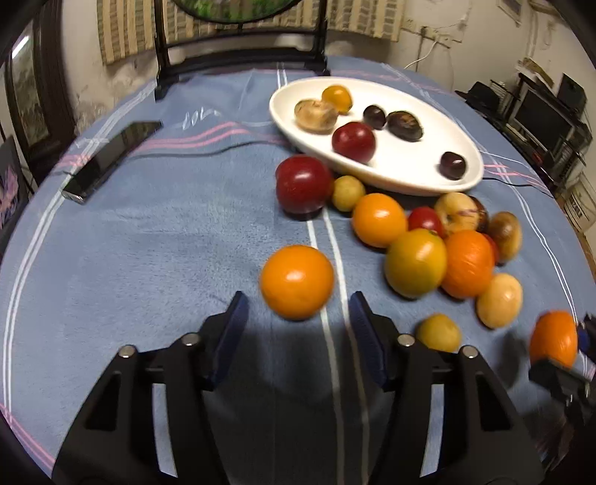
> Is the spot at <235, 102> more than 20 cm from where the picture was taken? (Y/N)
Y
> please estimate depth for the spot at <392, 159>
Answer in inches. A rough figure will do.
8 in
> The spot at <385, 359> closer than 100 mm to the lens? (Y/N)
Y
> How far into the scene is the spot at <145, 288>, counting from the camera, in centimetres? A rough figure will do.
12 cm
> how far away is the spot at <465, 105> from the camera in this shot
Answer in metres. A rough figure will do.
0.39 m
